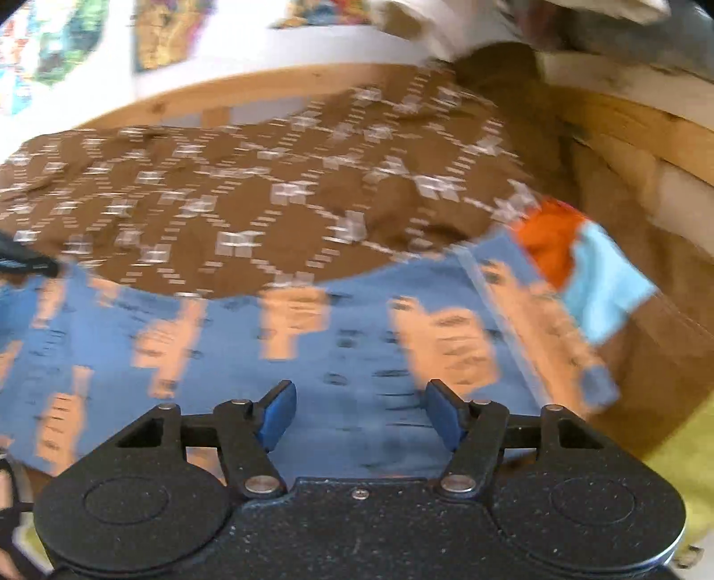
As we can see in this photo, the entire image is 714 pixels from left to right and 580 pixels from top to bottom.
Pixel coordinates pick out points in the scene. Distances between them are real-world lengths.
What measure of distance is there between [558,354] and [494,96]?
0.34 meters

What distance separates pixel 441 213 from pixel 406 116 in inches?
7.75

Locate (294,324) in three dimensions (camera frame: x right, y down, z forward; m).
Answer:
(-0.045, 0.011, 0.219)

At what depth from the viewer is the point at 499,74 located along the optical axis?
322 mm

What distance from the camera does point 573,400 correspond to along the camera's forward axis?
0.438 feet

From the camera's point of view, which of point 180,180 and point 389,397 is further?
point 180,180

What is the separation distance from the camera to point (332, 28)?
0.45 m

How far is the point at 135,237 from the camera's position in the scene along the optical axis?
293mm

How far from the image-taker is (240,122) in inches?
18.96

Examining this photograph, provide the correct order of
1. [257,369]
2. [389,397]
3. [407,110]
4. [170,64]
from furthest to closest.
[170,64] > [407,110] > [257,369] > [389,397]

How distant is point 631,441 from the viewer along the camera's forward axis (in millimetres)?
104

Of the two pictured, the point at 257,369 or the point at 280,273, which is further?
the point at 280,273

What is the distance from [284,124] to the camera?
0.45 metres

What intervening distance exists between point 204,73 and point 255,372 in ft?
1.97

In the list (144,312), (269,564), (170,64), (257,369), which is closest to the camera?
(269,564)

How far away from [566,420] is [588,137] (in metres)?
0.45

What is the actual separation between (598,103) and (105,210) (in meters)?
0.66

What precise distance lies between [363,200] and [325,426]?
204 mm

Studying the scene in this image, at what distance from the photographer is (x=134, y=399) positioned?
165 millimetres

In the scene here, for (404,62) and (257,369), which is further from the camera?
(404,62)

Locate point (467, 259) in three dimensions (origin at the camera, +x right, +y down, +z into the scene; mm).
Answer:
(70, -32, 212)

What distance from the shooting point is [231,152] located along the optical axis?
1.421 feet

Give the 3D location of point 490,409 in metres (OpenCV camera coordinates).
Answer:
(0.038, 0.030, 0.089)
